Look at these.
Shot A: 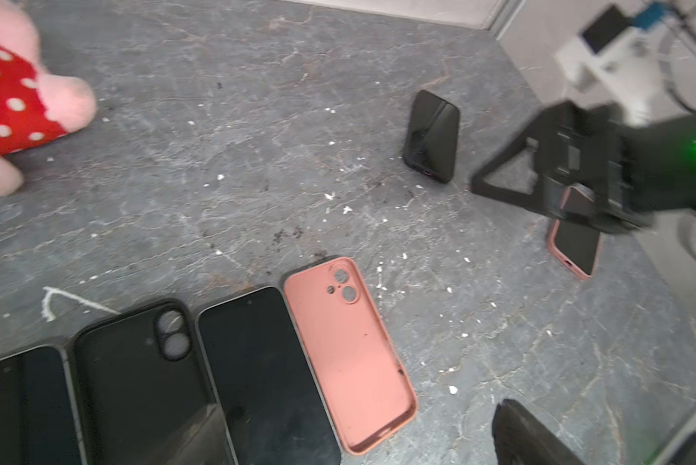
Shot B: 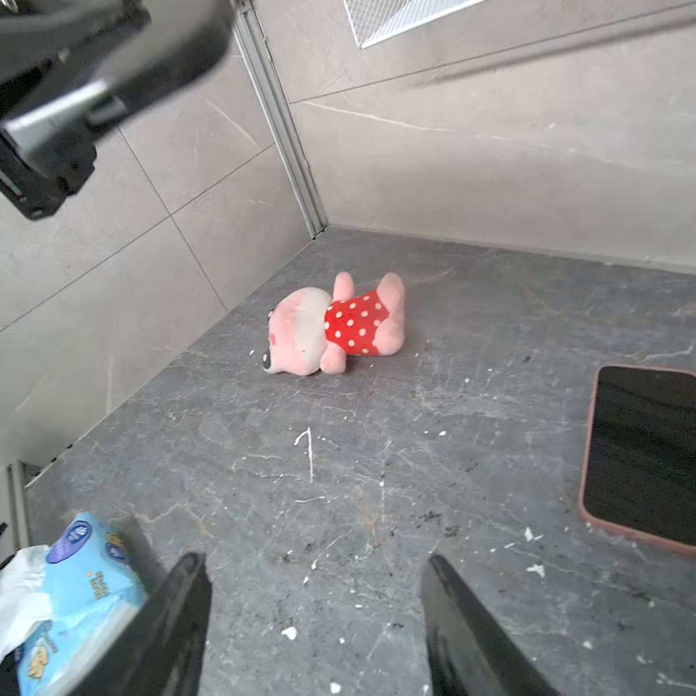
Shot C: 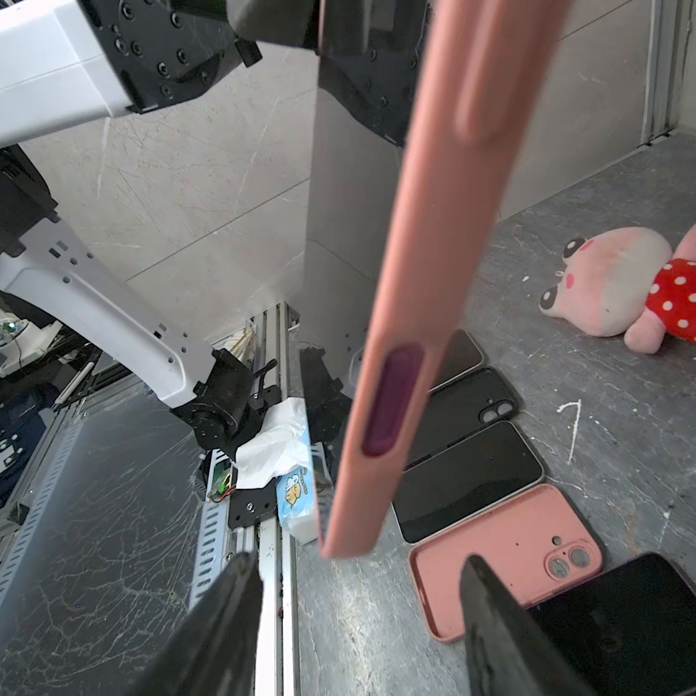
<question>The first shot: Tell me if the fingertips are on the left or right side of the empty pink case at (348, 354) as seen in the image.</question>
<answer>Right.</answer>
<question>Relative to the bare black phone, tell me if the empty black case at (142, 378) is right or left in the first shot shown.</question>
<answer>Left.</answer>
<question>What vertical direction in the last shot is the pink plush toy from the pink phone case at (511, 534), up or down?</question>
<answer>Up.</answer>
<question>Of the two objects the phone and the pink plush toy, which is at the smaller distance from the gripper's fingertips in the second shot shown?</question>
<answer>The phone.</answer>
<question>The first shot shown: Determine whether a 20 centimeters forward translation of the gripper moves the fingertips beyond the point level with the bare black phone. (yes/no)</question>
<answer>Yes.</answer>
